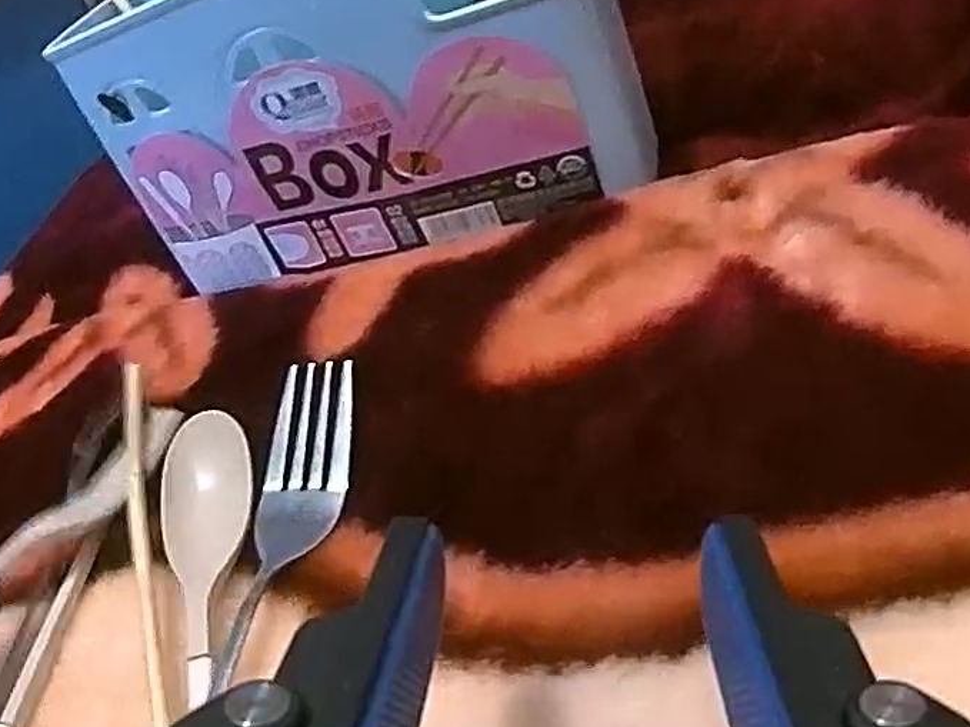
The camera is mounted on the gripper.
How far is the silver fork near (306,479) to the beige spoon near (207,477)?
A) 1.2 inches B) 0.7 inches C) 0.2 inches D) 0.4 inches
A

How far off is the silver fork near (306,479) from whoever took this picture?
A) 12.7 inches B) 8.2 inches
B

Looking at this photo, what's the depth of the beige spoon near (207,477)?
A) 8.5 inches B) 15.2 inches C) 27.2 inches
A

